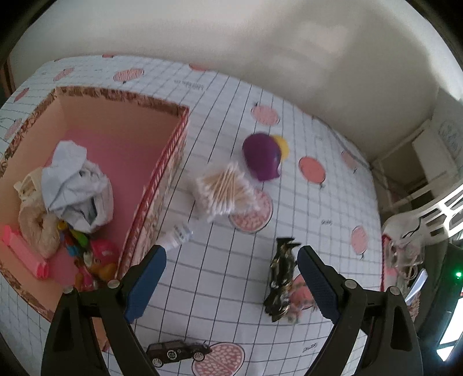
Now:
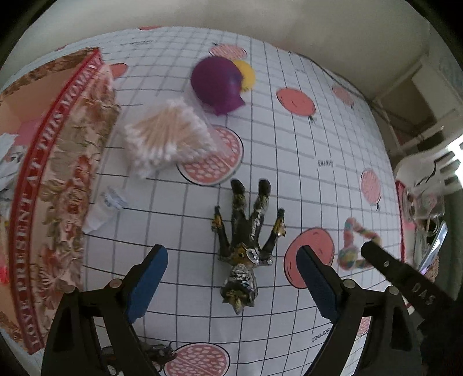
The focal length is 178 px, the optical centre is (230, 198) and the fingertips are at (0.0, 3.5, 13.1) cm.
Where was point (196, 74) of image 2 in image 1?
[248, 145]
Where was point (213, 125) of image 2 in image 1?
[255, 188]
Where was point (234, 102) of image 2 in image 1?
[274, 174]
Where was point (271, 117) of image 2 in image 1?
[293, 183]
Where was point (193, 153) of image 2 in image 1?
[243, 209]
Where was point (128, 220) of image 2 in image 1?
[191, 250]
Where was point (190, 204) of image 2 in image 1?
[235, 244]
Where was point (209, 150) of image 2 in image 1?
[253, 208]
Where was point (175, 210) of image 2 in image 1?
[225, 247]
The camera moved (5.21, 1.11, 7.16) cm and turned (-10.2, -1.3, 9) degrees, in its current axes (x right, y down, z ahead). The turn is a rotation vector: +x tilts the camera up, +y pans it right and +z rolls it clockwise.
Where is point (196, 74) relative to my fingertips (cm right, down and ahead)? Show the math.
Match in image 1: (248, 145)
Lens distortion: too large to triangulate
Depth ≈ 14.9 cm
Right of the camera ≈ -3.6 cm
Down from the camera ≈ -12.8 cm
From the fingertips = (right, down, depth) − fingertips = (-3.6, -12.8, 14.9) − (0.0, 3.5, 13.1) = (-3.6, -16.3, 1.8) cm
Between the fingers? no
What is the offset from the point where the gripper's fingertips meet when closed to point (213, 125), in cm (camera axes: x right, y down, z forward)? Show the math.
Match in image 1: (255, 188)
Lens distortion: small
With the camera's turn undone = (255, 188) rotated by (10.2, 1.3, -9) degrees = (255, 151)
Parallax in x = 255 − 213 = 42 px
Pixels from centre = 255 − 230 = 25 px
Depth = (focal length × move right − pixels from centre × move ahead) / parallax = (178 × 5.21 − 25 × 7.16) / 42 = (927.38 − 179) / 42 = 748.38 / 42 = 17.8 cm
Right of the camera ≈ -1.8 cm
Down from the camera ≈ -7.8 cm
From the fingertips = (right, down, depth) − fingertips = (-1.8, -7.8, 17.8) − (0.0, 3.5, 13.1) = (-1.8, -11.3, 4.7) cm
Between the fingers? no
